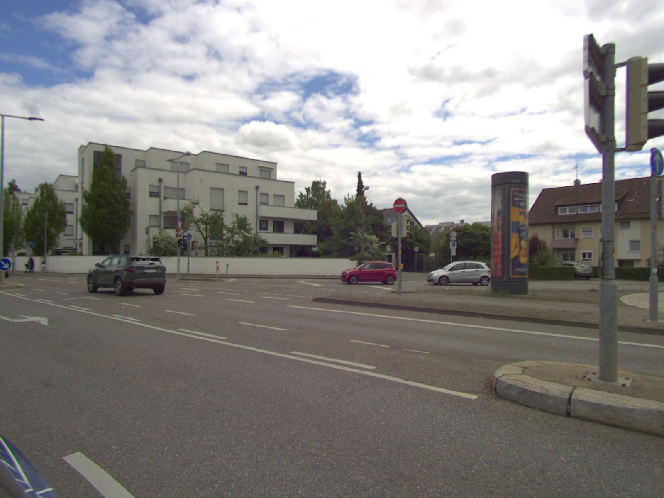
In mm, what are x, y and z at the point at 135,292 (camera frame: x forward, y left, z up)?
(15557, 7302, -1565)

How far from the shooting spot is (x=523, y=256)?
16.2 metres

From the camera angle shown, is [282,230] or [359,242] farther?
[282,230]

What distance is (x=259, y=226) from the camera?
4525 cm

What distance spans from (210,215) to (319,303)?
3004cm

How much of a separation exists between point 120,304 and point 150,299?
205cm

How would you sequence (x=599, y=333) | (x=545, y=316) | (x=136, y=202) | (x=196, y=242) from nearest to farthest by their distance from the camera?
(x=599, y=333), (x=545, y=316), (x=196, y=242), (x=136, y=202)

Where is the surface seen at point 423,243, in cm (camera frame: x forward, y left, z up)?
(5294, -1173, 69)

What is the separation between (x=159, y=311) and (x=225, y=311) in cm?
188

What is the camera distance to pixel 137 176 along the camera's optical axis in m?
40.3

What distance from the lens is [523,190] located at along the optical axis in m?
16.3

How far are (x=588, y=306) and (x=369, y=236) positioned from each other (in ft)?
86.3

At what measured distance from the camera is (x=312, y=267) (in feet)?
122

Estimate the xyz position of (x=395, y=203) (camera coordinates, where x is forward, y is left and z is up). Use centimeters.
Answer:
(1678, -257, 178)

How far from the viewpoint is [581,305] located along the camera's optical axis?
13.2 m

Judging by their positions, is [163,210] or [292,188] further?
[292,188]

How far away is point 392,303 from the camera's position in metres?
13.0

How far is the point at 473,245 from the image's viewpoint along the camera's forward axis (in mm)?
38062

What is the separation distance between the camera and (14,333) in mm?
8281

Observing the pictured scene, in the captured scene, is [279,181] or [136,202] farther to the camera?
[279,181]

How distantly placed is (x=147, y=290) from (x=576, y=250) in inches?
1875

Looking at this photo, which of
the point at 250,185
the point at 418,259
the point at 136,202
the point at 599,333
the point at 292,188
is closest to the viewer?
the point at 599,333

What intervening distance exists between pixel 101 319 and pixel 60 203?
182ft
